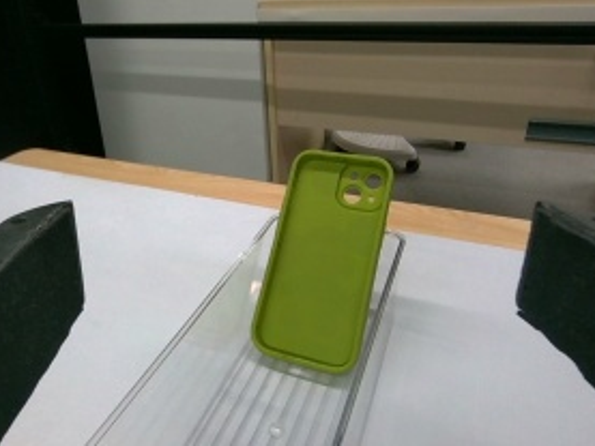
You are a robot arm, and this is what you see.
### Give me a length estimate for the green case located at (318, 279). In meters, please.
0.152 m

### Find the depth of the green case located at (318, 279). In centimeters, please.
32.8 cm

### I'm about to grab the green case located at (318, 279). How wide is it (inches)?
2.9 in

